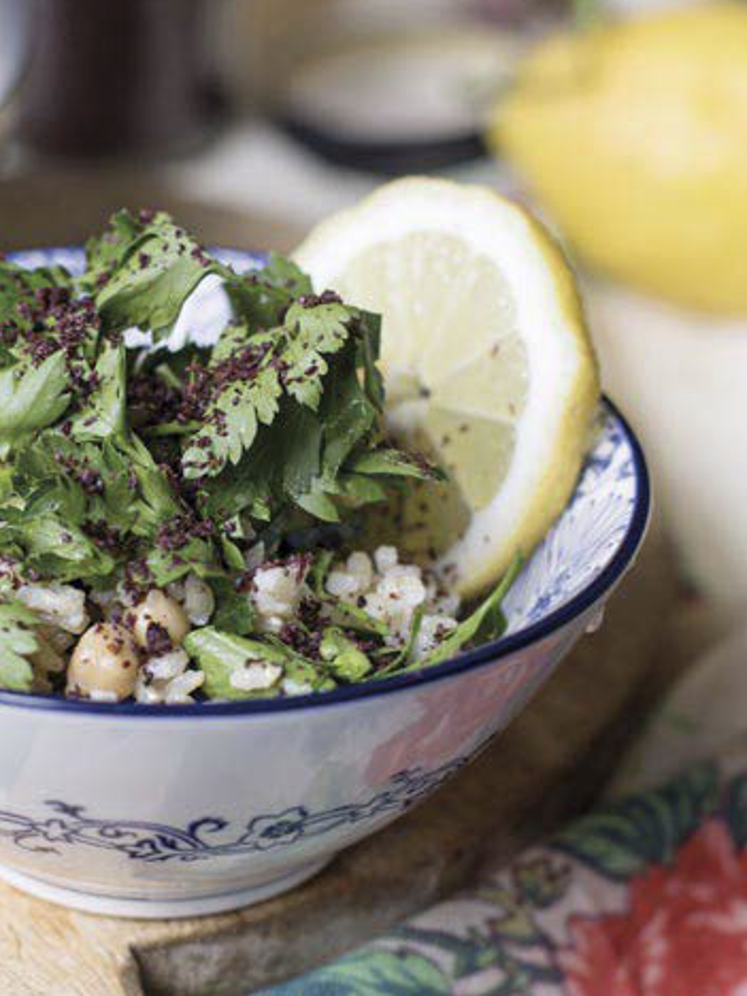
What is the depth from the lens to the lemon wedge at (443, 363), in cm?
34.2
